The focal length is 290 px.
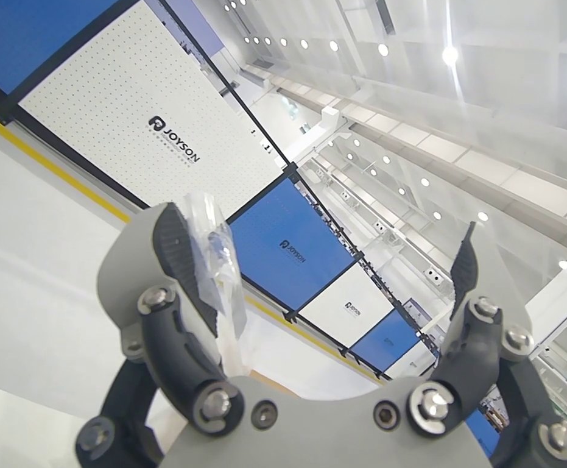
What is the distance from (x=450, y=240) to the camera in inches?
443.80

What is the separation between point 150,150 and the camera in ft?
6.872

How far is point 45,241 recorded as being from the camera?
4.868 feet

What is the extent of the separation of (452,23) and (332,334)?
899.9 cm

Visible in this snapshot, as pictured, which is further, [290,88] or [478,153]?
[290,88]

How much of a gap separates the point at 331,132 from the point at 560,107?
9.180m

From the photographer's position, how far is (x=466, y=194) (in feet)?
31.141

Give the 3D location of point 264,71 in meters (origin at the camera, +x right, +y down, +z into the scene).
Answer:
(-1.095, -8.970, 15.622)

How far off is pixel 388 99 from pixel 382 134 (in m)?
1.528

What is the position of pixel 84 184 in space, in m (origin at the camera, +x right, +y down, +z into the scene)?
(-1.293, -0.322, 2.029)

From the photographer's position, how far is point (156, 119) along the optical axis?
1.994m

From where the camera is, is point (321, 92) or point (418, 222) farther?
point (321, 92)

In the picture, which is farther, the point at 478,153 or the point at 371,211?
the point at 371,211

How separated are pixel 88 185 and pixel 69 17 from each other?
977 mm

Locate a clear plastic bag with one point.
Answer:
(215,261)

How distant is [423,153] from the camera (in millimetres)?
10349

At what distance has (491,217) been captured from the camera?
9015 millimetres

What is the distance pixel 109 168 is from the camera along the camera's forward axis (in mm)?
2097
